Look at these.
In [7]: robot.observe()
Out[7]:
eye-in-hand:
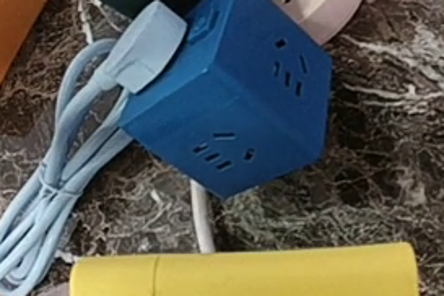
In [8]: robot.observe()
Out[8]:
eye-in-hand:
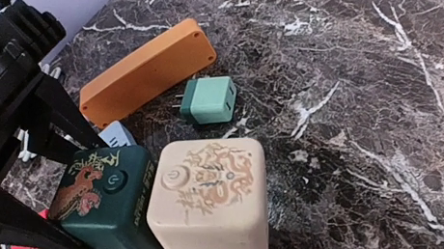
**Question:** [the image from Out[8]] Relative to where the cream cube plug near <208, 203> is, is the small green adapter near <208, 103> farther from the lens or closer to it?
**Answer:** farther

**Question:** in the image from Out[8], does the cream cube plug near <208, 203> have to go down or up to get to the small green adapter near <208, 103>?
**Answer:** up

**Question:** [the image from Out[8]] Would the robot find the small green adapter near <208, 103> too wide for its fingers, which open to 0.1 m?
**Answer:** No.

